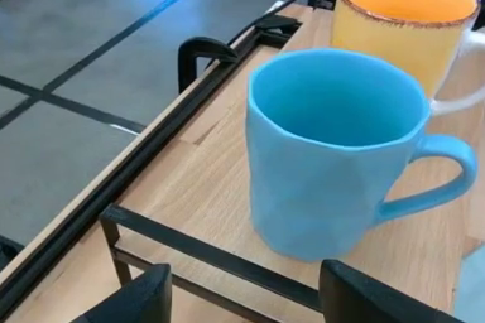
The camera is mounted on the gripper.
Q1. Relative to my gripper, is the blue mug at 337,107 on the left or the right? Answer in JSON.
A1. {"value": "right"}

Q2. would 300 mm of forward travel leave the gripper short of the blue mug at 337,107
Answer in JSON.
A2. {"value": false}

